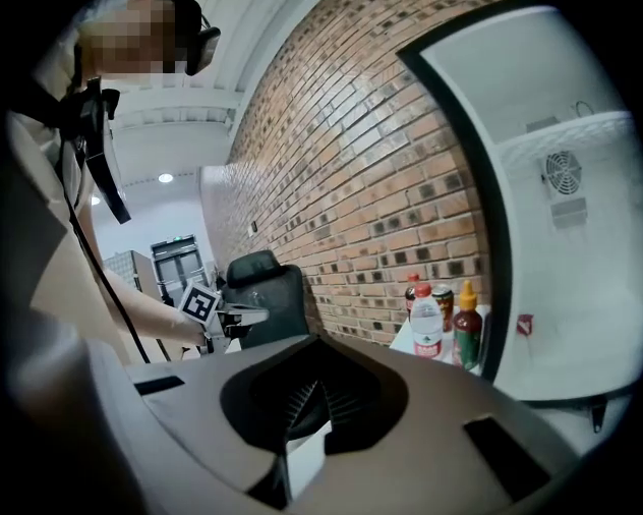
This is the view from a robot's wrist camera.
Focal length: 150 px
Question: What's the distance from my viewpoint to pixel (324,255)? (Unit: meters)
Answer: 0.774 meters.

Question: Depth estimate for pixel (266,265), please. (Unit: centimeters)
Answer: 84.8 centimeters.

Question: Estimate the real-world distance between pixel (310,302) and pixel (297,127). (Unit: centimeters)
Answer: 102.7 centimeters.

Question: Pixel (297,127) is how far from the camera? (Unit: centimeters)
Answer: 64.2 centimeters.

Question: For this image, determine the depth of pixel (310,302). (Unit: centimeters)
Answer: 98.5 centimeters.

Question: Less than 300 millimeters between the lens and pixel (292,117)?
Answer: No.

